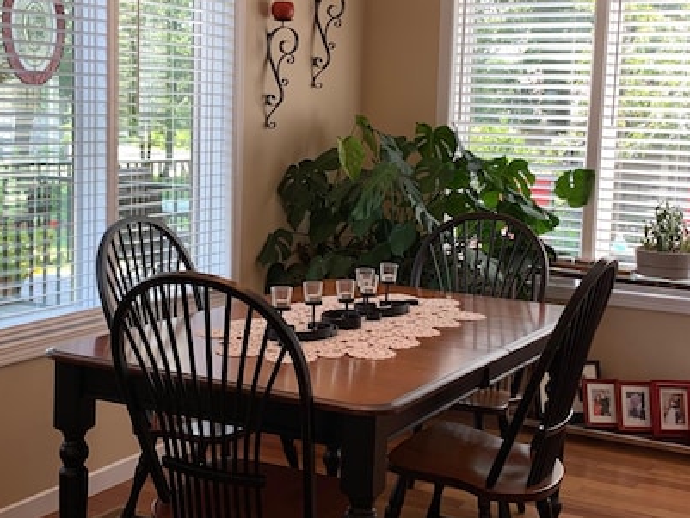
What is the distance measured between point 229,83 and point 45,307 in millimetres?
1306

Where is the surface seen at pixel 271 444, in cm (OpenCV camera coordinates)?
(-31, 77, 438)

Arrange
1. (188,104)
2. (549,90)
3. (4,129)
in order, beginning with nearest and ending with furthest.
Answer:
(4,129) → (188,104) → (549,90)

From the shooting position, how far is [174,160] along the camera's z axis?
410cm

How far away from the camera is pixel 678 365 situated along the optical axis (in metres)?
4.70

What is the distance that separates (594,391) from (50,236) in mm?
2445

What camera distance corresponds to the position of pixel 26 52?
3.36 metres

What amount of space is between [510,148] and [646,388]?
1298 mm

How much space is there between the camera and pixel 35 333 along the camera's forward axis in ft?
11.5

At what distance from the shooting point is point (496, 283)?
12.8ft

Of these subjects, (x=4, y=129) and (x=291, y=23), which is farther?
(x=291, y=23)

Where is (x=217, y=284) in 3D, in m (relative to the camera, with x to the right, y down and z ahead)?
(-0.26, 0.05, 2.17)

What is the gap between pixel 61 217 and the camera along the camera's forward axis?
11.8 ft

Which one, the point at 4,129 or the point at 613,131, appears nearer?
the point at 4,129

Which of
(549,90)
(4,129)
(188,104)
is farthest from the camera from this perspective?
(549,90)

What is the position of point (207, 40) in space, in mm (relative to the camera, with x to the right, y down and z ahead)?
(-558, -886, 4219)

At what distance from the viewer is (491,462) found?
285 centimetres

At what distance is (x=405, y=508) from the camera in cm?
376

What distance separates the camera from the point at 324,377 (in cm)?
243

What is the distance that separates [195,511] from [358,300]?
1194mm

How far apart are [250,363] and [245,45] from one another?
219 cm

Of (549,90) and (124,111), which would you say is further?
(549,90)

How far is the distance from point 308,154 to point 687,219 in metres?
1.75
